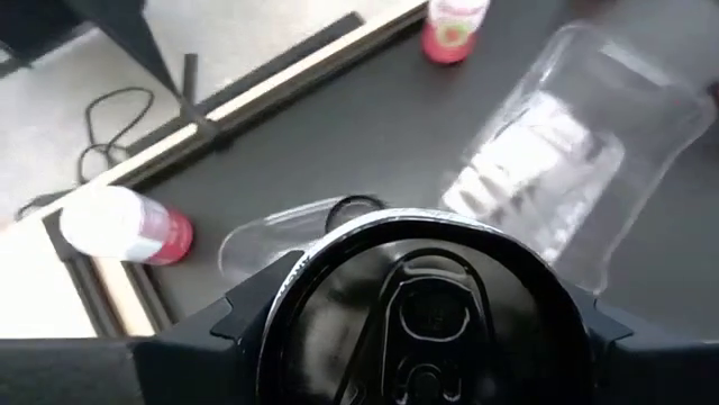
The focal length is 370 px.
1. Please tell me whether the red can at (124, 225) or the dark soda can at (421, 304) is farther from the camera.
The red can
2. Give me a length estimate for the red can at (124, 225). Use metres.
0.13 metres
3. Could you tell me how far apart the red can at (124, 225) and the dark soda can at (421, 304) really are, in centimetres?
34 centimetres
